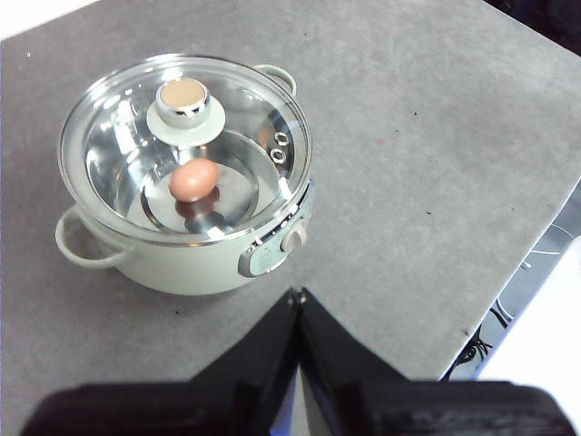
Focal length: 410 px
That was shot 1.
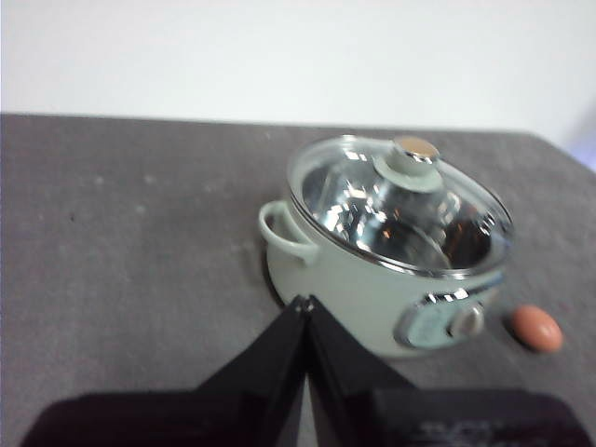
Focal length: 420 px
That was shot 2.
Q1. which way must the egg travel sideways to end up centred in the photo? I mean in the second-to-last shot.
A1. Right

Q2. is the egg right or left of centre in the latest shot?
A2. Right

